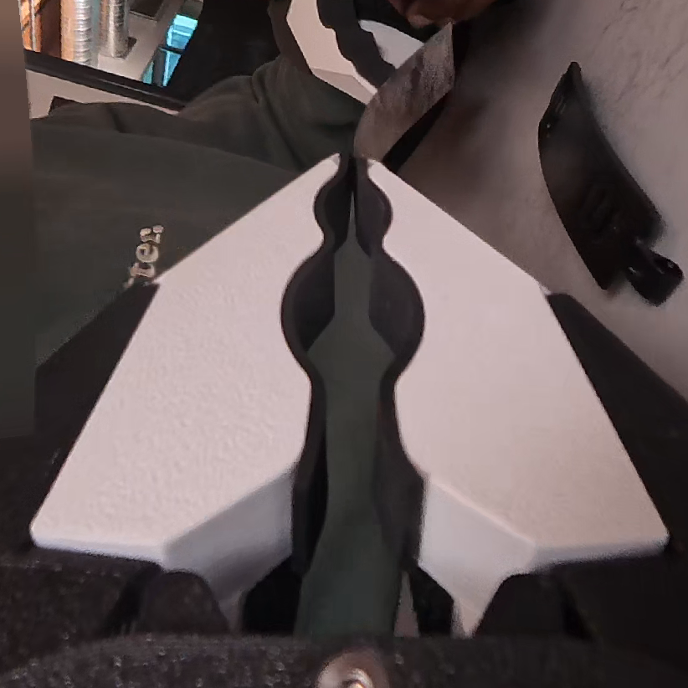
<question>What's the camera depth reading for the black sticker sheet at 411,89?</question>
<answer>approx. 16.8 cm</answer>
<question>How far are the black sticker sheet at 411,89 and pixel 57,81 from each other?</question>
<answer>approx. 81.2 cm</answer>
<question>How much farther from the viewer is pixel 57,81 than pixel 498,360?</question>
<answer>approx. 74.3 cm</answer>
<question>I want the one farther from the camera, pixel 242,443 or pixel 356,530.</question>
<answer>pixel 356,530</answer>
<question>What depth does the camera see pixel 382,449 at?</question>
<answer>approx. 8.0 cm</answer>
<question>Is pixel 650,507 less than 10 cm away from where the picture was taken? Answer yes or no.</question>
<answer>yes</answer>
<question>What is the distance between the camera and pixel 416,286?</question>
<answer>approx. 9.7 cm</answer>
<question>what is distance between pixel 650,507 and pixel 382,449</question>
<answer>approx. 2.8 cm</answer>
